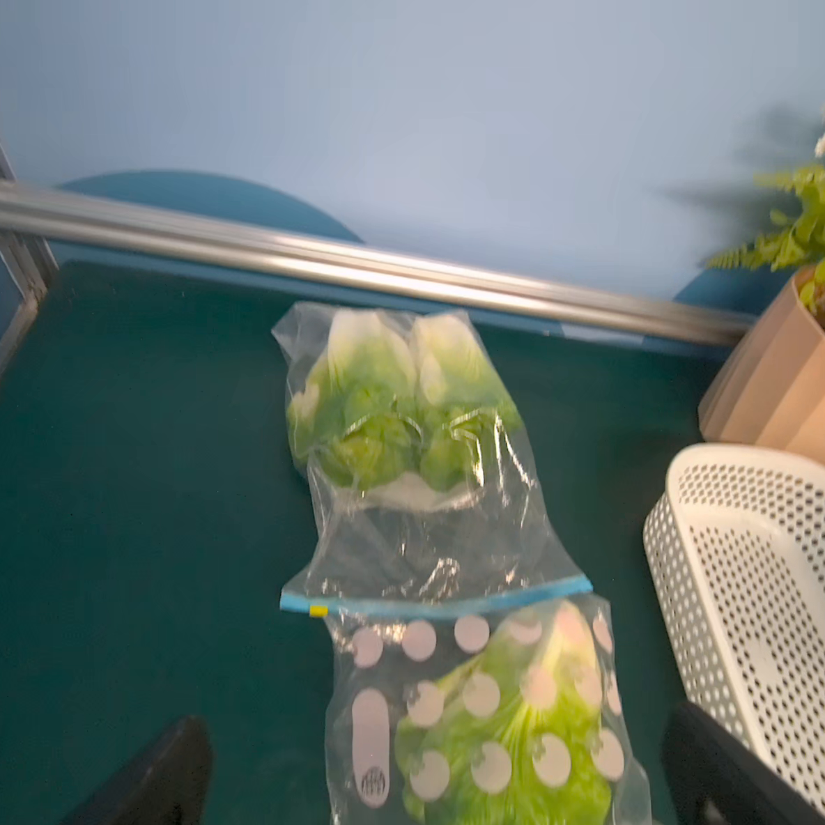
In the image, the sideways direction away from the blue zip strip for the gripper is left.
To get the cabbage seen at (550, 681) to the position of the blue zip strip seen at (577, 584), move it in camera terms 4.5 centimeters right, 4.0 centimeters up and 8.1 centimeters forward.
